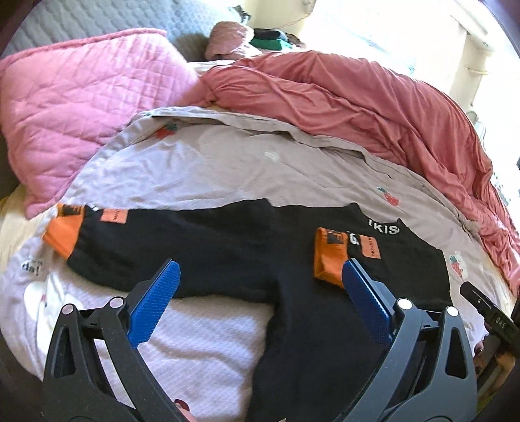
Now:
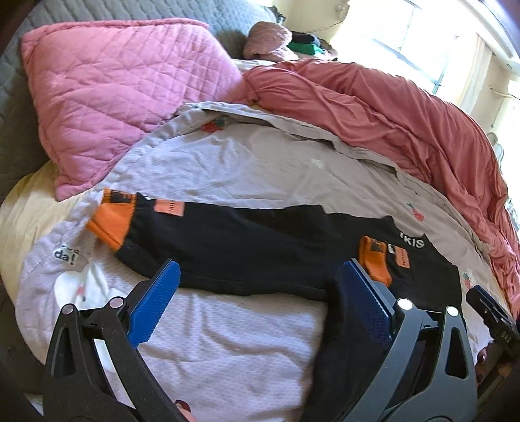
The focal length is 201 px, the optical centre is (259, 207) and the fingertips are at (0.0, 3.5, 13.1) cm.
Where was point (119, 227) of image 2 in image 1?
[69, 238]
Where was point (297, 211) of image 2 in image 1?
[238, 207]
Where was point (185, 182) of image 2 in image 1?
[132, 190]
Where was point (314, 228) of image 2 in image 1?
[258, 224]
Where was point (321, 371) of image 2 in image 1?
[261, 381]
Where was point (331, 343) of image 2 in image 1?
[274, 350]
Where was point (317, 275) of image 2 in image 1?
[259, 275]
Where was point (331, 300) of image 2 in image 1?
[276, 301]
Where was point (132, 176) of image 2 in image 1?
[86, 189]
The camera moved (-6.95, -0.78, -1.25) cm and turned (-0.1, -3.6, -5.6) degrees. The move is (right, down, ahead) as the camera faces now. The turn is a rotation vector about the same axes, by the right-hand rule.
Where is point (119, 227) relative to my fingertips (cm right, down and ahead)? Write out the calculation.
Match in image 1: (69, 238)
Lens distortion: too large to triangulate
Estimated depth: about 19.3 cm
Right of the camera: about -16.5 cm
Down from the camera: about 2.4 cm
Offset = (right, down, depth) - fingertips = (-16.5, 2.4, 19.3) - (0.0, 3.5, 13.1) = (-16.5, -1.1, 6.2) cm
Between the fingers? no
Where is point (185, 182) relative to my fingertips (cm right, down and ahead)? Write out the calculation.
Match in image 1: (132, 190)
Lens distortion: too large to triangulate
Estimated depth: about 31.0 cm
Right of the camera: about -12.1 cm
Down from the camera: about -4.1 cm
Offset = (right, down, depth) - fingertips = (-12.1, -4.1, 31.0) - (0.0, 3.5, 13.1) = (-12.1, -7.6, 17.9) cm
Between the fingers? no
